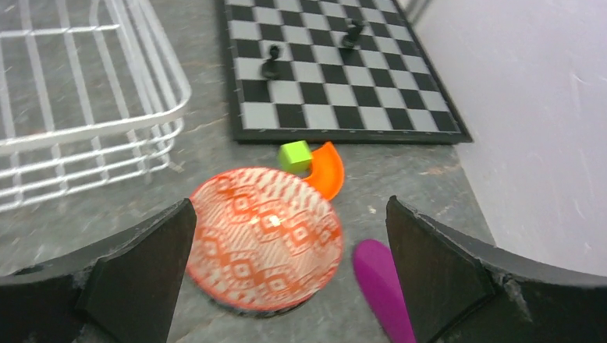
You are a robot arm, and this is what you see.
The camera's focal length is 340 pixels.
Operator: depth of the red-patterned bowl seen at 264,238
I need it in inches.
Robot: roughly 11.2in
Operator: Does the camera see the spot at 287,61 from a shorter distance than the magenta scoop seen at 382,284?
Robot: no
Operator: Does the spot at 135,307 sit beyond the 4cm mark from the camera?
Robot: yes
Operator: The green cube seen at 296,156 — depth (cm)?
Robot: roughly 34.2cm
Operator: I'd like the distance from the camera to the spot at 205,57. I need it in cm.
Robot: roughly 41.3cm
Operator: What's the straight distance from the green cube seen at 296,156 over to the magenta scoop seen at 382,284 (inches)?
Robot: roughly 5.7in
